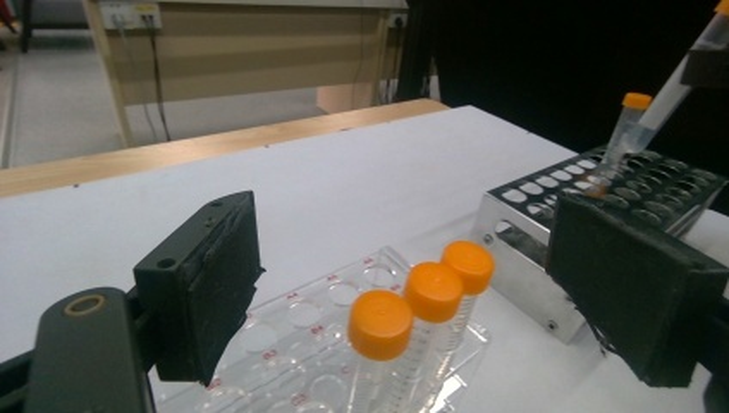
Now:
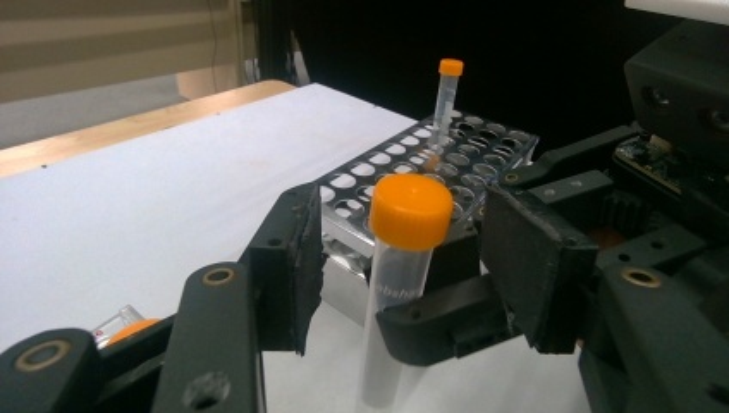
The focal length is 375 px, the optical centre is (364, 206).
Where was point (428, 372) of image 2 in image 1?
[596, 372]
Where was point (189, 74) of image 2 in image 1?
[329, 89]
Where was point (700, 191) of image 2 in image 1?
out of view
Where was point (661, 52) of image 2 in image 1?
moved
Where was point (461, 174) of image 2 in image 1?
[642, 201]
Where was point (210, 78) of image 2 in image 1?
[349, 93]
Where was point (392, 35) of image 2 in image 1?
[537, 67]
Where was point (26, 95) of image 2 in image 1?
[212, 94]
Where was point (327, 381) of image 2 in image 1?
[501, 353]
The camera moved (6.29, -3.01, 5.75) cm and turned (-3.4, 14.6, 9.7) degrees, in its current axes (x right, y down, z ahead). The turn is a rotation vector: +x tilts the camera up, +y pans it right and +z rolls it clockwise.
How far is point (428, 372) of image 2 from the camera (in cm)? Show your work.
In image 1: (596, 372)
Lens distortion: small
Corrected for the turn = (596, 372) rotated by (3.4, -14.6, -9.7) degrees = (496, 301)
Parallax in y = 301 - 372 = -71 px
Pixels from centre = 301 - 206 = 95 px
Depth = (focal length · move down - pixels from centre · move ahead) / parallax = (375 · (-3.01) - 95 · 5.75) / (-71) = (-1128.75 - 546.25) / (-71) = -1675 / (-71) = 23.6 cm
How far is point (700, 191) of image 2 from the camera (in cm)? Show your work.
In image 1: out of view, so can't triangulate
Estimated depth ≈ 11.1 cm
